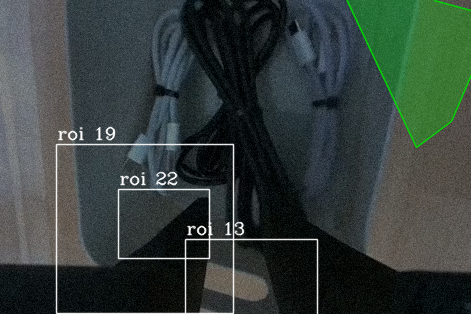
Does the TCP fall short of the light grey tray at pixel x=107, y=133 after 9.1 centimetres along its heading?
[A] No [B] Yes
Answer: A
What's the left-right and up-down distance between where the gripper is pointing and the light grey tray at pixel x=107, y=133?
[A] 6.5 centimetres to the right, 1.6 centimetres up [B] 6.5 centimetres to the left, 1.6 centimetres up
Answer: B
